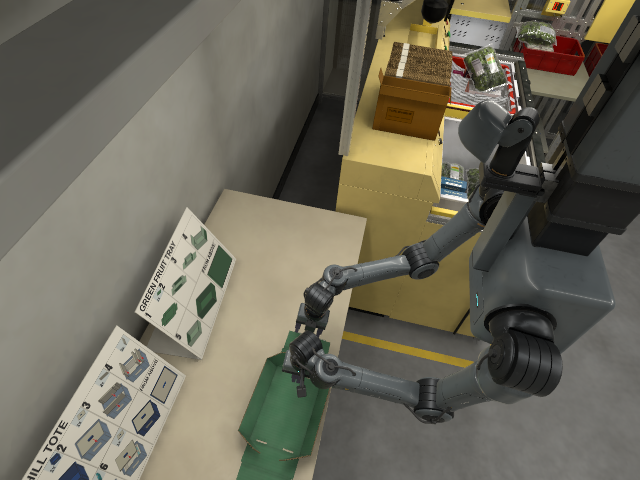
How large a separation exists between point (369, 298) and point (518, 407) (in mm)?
961

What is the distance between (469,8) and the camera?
307.2 centimetres

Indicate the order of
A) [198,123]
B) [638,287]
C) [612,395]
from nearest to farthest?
[198,123] → [612,395] → [638,287]

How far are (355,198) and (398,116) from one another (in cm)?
37.7

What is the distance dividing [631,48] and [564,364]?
2.27 m

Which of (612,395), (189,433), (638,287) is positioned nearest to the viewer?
(189,433)

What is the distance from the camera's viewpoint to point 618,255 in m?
2.93

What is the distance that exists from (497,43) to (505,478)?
2.98m

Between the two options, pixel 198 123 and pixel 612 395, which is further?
pixel 612 395

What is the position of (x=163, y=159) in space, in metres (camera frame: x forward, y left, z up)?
(1.325, 0.500, 0.257)

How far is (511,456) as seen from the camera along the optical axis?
2033 millimetres

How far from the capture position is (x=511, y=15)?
9.926 ft

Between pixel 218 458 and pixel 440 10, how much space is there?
170.5 cm

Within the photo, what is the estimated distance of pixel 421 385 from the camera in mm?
1048

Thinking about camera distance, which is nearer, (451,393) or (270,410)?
(451,393)

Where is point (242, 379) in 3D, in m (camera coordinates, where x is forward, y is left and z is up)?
(1.326, 0.248, -0.446)

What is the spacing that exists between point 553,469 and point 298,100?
2733 millimetres

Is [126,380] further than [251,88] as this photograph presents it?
No

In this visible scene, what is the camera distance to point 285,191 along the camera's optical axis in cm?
313.2

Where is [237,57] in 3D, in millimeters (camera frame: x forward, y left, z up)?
(1751, 348, 771)

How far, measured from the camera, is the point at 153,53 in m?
0.33

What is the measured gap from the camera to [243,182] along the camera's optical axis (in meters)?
2.20

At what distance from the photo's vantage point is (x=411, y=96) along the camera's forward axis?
1613mm
